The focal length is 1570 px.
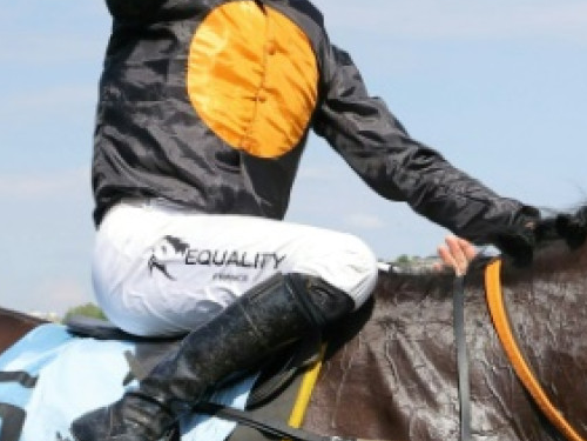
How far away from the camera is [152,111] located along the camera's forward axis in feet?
13.9

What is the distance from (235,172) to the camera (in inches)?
168

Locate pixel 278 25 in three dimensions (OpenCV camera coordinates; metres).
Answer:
(-0.04, -0.55, 4.41)

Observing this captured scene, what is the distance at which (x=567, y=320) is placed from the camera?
3.95 metres

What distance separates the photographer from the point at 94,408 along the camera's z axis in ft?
13.4

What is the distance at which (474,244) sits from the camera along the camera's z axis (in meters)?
4.34

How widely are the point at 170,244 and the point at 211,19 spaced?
2.17ft

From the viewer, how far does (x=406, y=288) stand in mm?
4137

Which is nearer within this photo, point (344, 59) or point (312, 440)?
point (312, 440)

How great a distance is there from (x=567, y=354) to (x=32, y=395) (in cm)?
140

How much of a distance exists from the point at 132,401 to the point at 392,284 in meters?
0.76

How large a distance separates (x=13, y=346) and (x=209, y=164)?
77cm

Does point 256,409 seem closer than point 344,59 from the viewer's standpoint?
Yes

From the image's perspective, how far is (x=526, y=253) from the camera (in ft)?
13.5

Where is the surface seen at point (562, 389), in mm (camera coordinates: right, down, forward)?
(667, 419, 3885)

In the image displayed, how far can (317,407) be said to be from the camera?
155 inches

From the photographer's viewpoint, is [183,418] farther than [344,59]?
No

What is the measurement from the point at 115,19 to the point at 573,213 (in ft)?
4.50

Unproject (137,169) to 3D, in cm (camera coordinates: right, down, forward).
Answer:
(-41, -14, 426)

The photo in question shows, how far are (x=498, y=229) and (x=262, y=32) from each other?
85 cm

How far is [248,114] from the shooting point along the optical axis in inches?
168
